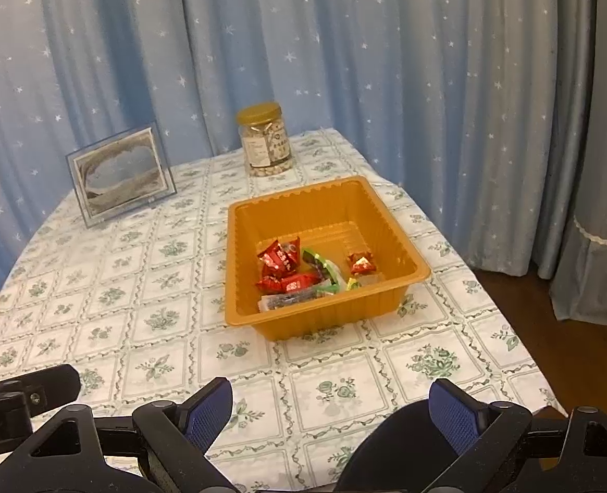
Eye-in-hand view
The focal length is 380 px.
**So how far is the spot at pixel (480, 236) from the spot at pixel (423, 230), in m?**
1.048 meters.

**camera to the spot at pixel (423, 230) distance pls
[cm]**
55.8 centimeters.

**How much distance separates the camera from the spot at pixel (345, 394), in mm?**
354 millimeters.

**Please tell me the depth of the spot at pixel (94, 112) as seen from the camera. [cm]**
91.8 centimeters.

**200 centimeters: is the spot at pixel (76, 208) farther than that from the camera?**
No.

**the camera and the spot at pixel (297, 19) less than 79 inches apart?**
Yes.

